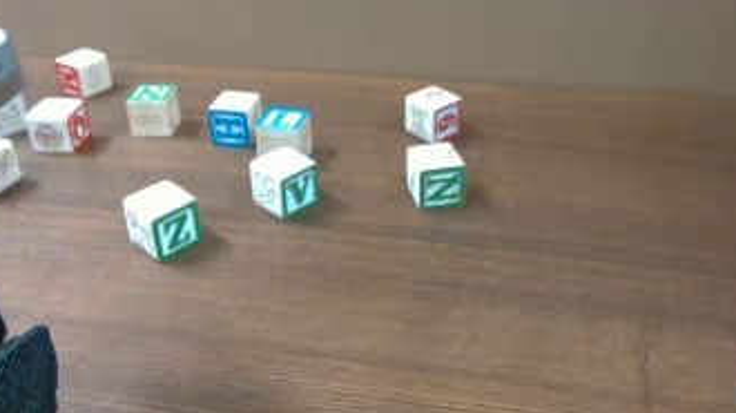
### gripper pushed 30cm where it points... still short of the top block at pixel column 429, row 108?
Yes.

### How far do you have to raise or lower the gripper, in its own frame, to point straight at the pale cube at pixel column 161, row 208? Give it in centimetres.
Down: 14.8cm.

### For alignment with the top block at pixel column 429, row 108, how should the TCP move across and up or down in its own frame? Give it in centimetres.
Right: 1.4cm; down: 14.7cm.

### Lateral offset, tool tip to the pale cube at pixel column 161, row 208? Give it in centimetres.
Left: 13.8cm.

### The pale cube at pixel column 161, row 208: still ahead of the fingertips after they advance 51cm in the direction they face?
No.

